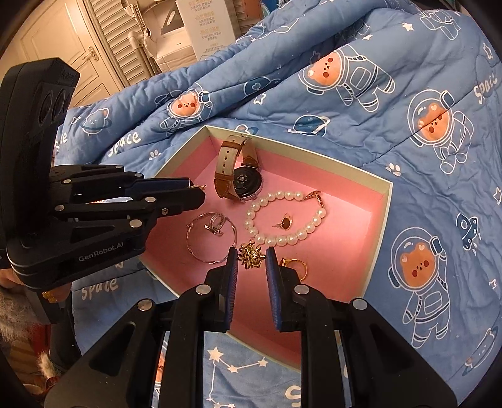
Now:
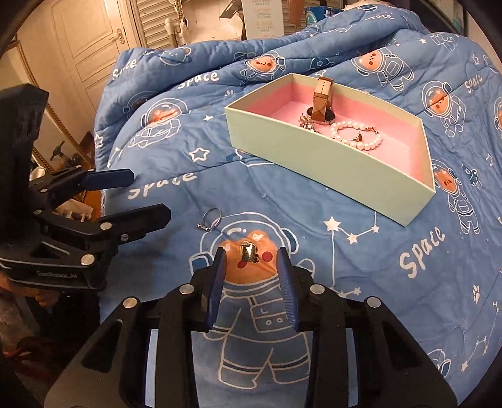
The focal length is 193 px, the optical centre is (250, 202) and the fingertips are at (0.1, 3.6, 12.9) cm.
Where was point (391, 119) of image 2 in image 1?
[340, 180]
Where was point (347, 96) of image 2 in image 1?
[274, 152]
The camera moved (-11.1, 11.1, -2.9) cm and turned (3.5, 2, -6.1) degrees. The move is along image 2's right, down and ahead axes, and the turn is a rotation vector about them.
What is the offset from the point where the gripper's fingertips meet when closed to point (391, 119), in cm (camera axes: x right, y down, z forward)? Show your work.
In image 1: (340, 180)
Lens distortion: too large to triangulate
Depth: about 19.0 cm
Right of the camera: about 19.0 cm
Down from the camera: about -11.2 cm
From the fingertips = (right, down, depth) - fingertips = (19.0, -11.2, 19.0) - (0.1, 3.6, 12.9) = (18.9, -14.8, 6.1) cm
Is that point where the fingertips would close? no
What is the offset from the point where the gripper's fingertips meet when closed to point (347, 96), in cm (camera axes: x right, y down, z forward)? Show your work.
In image 1: (274, 152)
Lens distortion: too large to triangulate
Depth: about 21.2 cm
Right of the camera: about 13.3 cm
Down from the camera: about -14.6 cm
From the fingertips = (right, down, depth) - fingertips = (13.3, -14.6, 21.2) - (0.1, 3.6, 12.9) = (13.2, -18.2, 8.3) cm
Is that point where the fingertips would close? no
